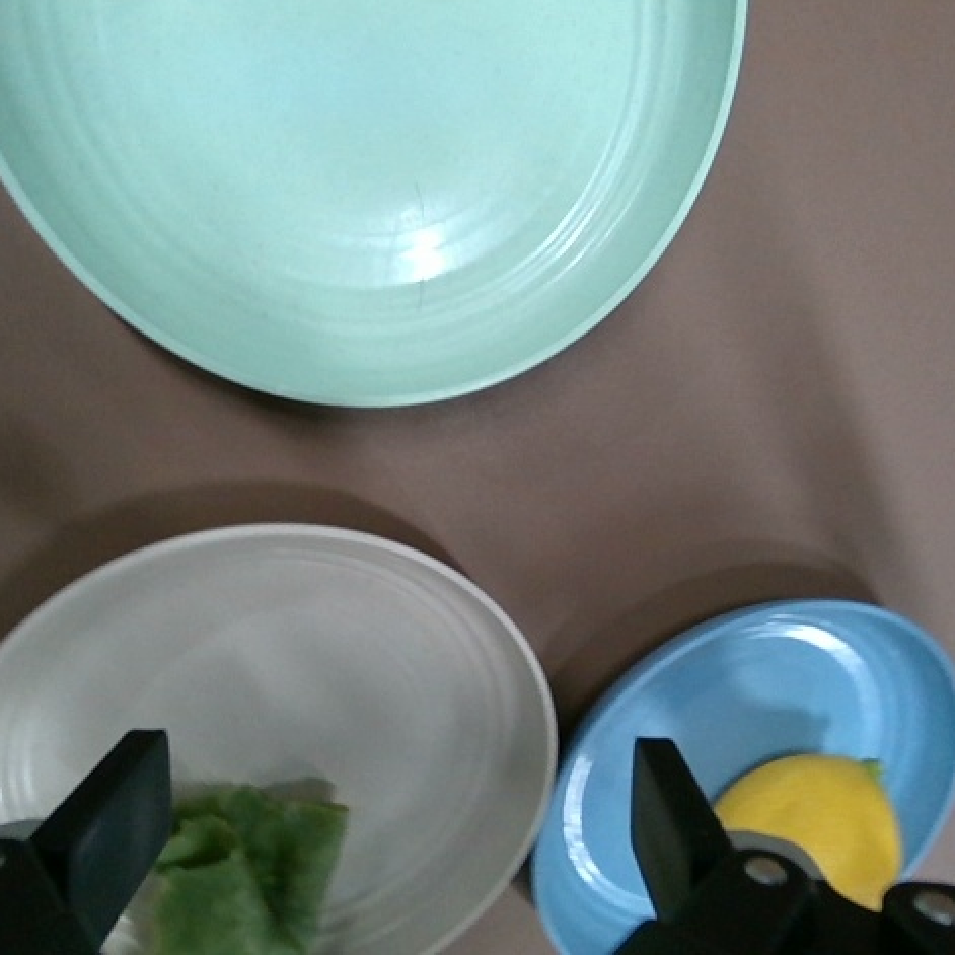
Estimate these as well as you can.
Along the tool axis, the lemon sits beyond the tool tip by fourteen centimetres.
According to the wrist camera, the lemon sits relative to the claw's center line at eight centimetres down.
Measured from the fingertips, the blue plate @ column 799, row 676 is twenty-three centimetres away.
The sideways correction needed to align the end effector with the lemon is sixteen centimetres right.
